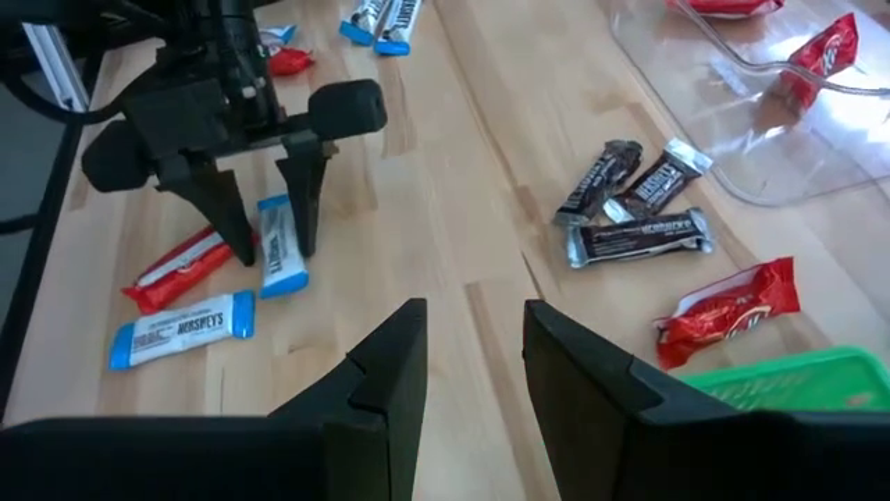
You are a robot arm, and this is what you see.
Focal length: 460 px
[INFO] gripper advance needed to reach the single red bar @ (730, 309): 4.8 inches.
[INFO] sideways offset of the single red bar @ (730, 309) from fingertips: Right by 5.7 inches.
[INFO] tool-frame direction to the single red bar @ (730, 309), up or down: Down.
